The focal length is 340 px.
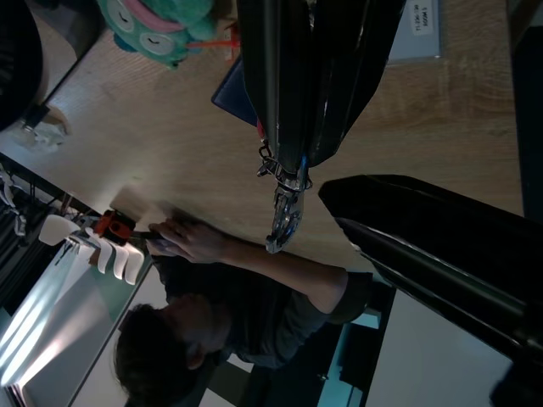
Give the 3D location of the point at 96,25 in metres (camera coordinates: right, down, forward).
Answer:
(-0.155, -0.162, 0.288)

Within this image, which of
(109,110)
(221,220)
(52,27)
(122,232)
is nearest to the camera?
(52,27)

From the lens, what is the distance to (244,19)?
2.44 inches

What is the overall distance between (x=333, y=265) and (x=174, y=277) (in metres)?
0.47

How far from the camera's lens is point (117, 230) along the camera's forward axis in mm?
941

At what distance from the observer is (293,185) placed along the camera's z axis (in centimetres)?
10.3

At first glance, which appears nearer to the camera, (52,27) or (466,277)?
(466,277)

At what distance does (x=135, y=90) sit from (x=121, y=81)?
1.6 cm

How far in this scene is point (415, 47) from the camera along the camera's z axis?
0.21 m

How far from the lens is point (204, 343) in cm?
80.1

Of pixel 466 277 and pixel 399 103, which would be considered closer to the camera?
pixel 466 277

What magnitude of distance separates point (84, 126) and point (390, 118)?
1.504ft

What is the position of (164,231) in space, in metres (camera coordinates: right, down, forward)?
(-0.237, 0.045, 0.722)

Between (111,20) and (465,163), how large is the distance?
0.949 feet

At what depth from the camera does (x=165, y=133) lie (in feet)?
1.40

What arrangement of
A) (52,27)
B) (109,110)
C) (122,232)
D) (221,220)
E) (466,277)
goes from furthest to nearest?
(122,232) → (221,220) → (109,110) → (52,27) → (466,277)

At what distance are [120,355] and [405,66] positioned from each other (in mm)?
801

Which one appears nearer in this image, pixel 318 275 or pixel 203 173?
pixel 203 173

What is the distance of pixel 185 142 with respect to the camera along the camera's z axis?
424 millimetres

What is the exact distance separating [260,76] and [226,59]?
0.22 metres

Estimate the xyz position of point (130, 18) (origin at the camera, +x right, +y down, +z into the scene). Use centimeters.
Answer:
(-9.6, -12.8, 22.0)

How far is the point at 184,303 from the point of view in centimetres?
81.3

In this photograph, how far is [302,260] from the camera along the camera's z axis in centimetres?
69.9
